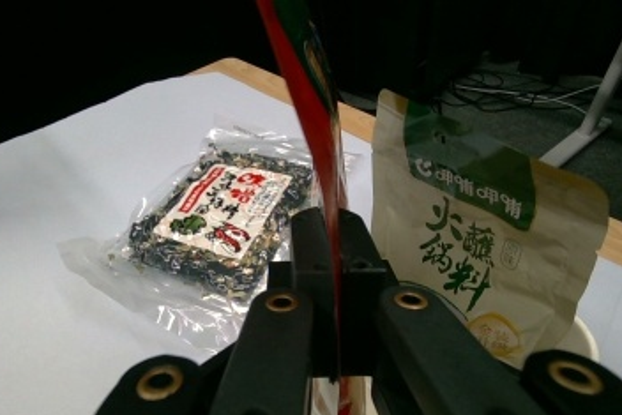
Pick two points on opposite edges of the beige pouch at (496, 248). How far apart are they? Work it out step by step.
Actual span ≈ 12.4 cm
Opposite edges: (373, 192), (584, 288)
Apparent span = sqrt((584 - 373)^2 + (288 - 192)^2) = 232 px
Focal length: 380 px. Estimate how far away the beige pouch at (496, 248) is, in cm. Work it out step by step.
Depth = focal length * actual span / apparent span = 380 * 12.4 / 232 = 20.3 cm
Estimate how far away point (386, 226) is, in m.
0.255
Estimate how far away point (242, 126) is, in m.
0.490
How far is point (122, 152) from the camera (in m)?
0.515
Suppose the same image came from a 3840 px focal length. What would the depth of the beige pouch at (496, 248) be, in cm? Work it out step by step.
Depth = focal length * actual span / apparent span = 3840 * 12.4 / 232 = 205.2 cm
